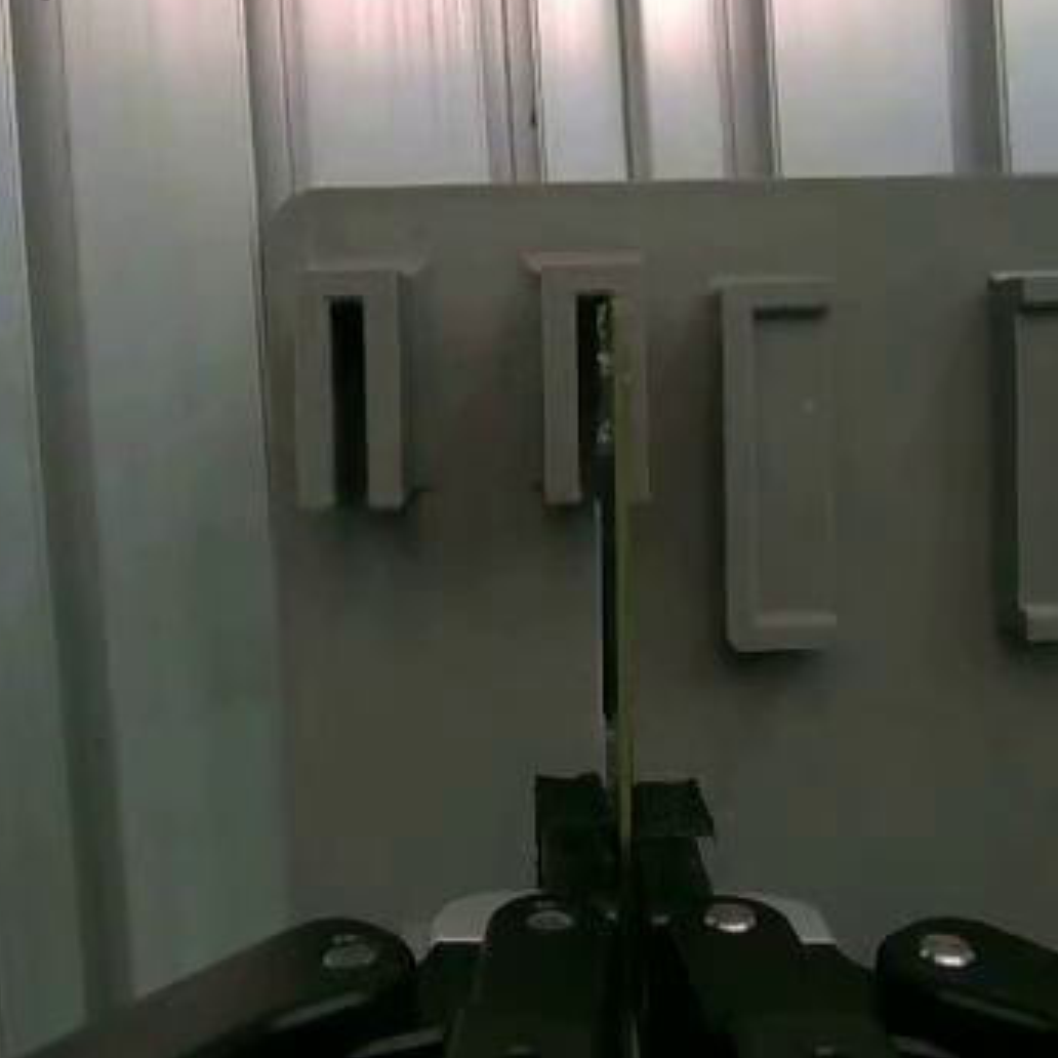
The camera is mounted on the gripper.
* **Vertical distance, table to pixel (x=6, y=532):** 0.0 inches
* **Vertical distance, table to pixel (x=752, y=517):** 0.7 inches
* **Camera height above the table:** 8.2 inches
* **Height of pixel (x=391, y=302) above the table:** 1.2 inches
